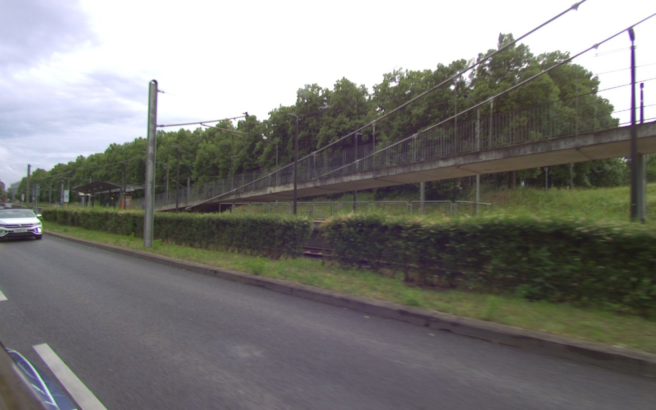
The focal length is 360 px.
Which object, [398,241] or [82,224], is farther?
[82,224]

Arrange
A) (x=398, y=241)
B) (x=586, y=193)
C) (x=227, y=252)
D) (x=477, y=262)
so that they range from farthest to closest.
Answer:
(x=586, y=193)
(x=227, y=252)
(x=398, y=241)
(x=477, y=262)

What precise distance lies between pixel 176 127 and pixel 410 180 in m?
9.89

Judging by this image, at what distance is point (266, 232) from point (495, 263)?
231 inches

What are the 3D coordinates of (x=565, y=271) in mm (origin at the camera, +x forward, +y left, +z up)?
(5265, -3438, -935)

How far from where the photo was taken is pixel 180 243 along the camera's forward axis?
13755 mm

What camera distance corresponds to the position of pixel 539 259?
5784 millimetres

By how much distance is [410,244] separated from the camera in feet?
23.0

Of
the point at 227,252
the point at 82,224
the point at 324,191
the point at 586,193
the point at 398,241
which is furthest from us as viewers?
the point at 586,193

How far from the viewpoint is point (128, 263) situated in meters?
10.5

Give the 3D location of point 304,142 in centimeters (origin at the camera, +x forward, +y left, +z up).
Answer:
(5214, 341, 873)

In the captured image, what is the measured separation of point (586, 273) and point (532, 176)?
31084 mm

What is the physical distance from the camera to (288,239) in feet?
31.1

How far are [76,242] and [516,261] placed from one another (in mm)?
17822

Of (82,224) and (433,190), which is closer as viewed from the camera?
(82,224)

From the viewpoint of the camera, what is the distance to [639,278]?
15.8 ft

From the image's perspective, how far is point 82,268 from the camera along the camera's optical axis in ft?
31.6

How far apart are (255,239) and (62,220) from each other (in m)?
25.9

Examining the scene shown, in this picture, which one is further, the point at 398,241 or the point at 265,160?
the point at 265,160

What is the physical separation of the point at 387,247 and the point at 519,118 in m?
30.7

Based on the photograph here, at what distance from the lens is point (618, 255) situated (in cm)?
498

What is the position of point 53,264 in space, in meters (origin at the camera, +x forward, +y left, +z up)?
(10.52, 7.94, -1.66)

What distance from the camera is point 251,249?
1076 centimetres
